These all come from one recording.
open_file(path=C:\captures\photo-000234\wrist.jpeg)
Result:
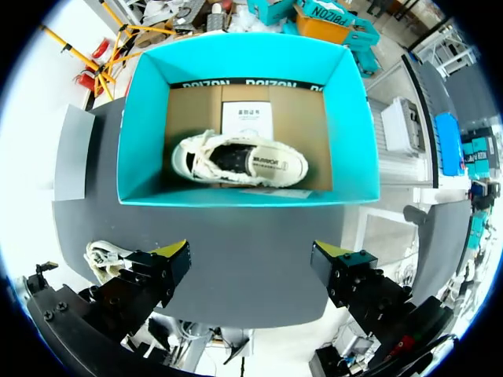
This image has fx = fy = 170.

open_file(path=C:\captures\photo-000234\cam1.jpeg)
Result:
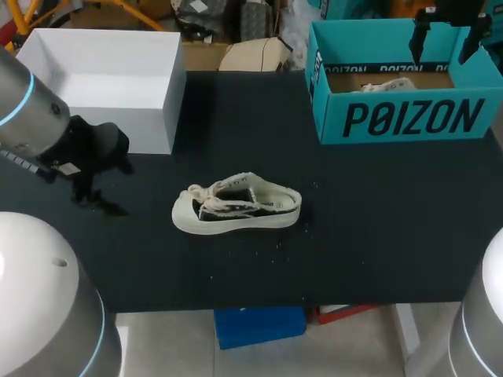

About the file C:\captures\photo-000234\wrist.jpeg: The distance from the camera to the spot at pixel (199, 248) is 35.0 cm.
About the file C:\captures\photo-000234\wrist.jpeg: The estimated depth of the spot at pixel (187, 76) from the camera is 29.3 cm.
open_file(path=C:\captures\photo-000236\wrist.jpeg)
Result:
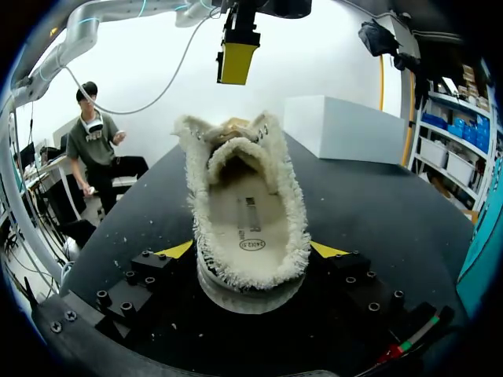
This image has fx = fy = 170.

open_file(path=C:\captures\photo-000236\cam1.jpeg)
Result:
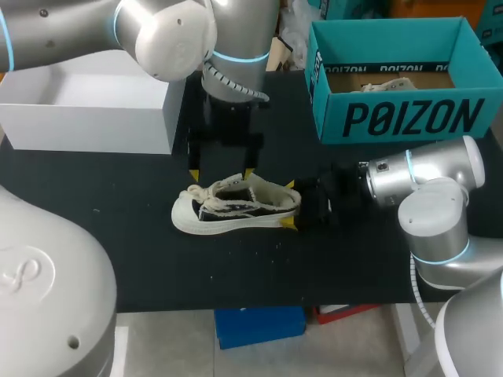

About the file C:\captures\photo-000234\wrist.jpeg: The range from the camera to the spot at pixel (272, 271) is 35.4 cm.
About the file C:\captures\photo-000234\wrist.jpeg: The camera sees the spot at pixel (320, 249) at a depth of 9.1 cm.
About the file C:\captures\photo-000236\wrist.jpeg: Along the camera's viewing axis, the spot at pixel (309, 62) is 118.8 cm out.
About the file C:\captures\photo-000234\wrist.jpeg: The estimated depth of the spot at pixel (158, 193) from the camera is 28.8 cm.
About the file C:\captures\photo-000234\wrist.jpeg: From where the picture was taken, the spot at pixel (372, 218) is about 47.2 cm away.
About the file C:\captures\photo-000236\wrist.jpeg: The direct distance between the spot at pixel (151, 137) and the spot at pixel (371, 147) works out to 172.2 cm.
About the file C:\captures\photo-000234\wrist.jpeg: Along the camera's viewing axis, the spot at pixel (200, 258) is 35.0 cm out.
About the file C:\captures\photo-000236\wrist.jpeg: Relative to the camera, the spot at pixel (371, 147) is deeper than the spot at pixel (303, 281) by 23.7 cm.
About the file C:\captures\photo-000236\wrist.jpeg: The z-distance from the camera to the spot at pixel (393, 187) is 23.2 cm.
